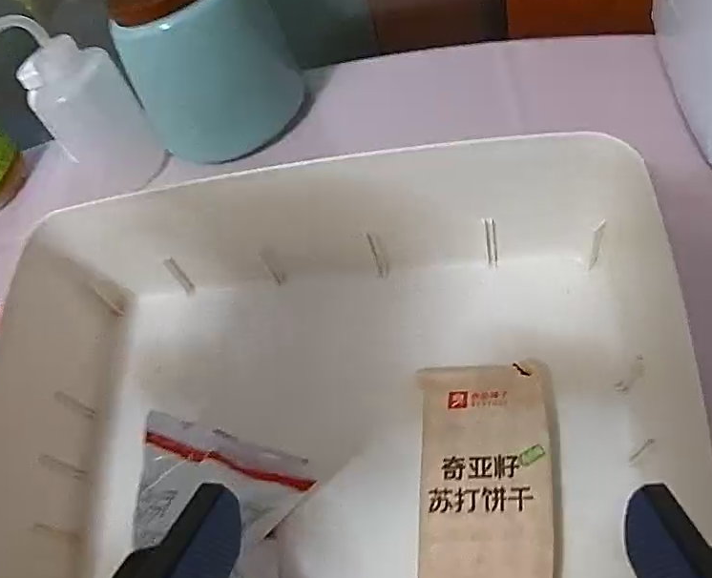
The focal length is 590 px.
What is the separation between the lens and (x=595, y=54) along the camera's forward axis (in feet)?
1.242

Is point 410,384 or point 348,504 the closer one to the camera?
point 348,504

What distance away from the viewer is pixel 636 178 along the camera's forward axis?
215 millimetres

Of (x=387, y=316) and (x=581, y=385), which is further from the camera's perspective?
(x=387, y=316)

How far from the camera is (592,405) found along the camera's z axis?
0.831ft

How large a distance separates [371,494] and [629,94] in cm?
30.5

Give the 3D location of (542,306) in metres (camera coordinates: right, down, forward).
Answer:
(0.094, 0.008, 0.285)

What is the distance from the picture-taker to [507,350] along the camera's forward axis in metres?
0.279

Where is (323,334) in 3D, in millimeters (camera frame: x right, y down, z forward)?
(-18, 24, 309)

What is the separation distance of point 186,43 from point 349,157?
148mm

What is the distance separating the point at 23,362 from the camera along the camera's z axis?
0.889 feet

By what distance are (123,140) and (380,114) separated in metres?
0.183

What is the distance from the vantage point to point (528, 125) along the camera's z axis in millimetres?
354

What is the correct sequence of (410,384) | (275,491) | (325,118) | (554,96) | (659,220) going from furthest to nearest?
(325,118) > (554,96) > (410,384) > (275,491) > (659,220)

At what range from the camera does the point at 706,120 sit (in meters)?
0.271

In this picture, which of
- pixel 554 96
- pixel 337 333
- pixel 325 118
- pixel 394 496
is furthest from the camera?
pixel 325 118

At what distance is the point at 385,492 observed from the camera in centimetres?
25.8

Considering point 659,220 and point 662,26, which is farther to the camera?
point 662,26

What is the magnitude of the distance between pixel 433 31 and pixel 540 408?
0.341 m

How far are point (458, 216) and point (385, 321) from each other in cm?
6.8

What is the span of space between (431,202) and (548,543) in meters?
0.162

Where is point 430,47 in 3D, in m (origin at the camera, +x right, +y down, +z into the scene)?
(0.059, -0.207, 0.466)

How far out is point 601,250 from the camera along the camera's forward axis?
275 mm
